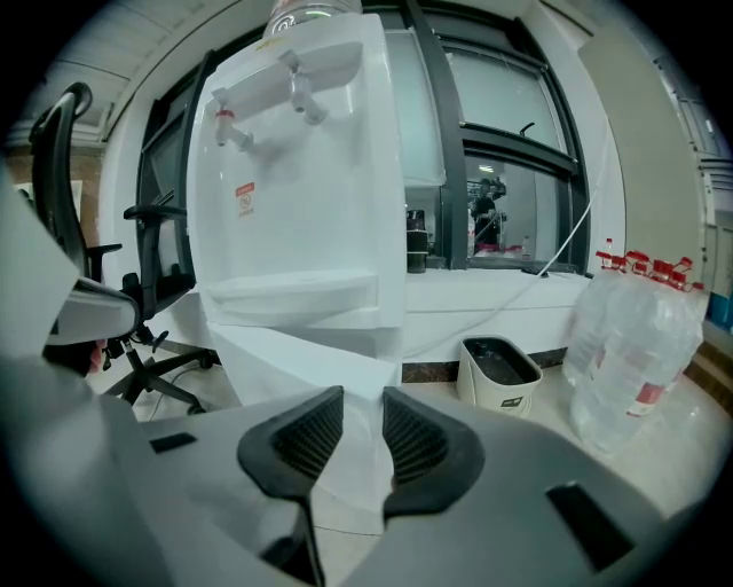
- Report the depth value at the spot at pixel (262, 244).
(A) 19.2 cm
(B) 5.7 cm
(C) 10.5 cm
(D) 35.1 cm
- A
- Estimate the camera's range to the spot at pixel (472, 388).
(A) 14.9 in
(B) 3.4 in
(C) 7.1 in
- A
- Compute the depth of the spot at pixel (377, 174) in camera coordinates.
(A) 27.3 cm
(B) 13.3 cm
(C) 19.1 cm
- B
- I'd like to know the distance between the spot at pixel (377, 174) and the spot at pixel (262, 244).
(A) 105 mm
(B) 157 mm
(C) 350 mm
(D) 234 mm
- B
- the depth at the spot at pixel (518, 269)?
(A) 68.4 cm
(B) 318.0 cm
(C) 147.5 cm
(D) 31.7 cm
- A
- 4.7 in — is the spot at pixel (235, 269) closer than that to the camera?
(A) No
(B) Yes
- A
